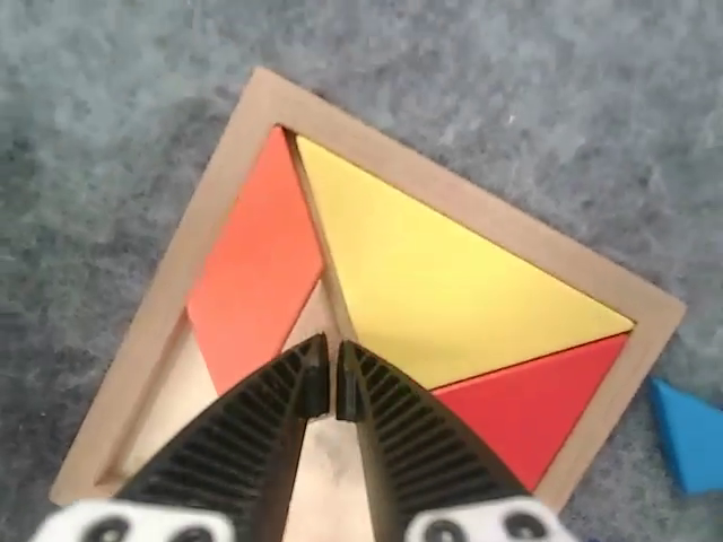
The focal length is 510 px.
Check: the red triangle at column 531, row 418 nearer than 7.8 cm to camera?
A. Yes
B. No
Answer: B
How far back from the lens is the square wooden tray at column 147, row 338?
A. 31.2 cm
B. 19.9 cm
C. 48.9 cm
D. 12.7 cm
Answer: D
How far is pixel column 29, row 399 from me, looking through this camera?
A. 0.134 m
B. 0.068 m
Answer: A
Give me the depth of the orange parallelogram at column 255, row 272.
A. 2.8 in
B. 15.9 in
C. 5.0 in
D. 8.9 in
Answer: C
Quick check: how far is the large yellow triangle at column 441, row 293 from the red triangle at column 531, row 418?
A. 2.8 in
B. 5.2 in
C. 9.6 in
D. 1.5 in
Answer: D
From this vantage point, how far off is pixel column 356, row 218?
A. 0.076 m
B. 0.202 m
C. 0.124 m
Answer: C
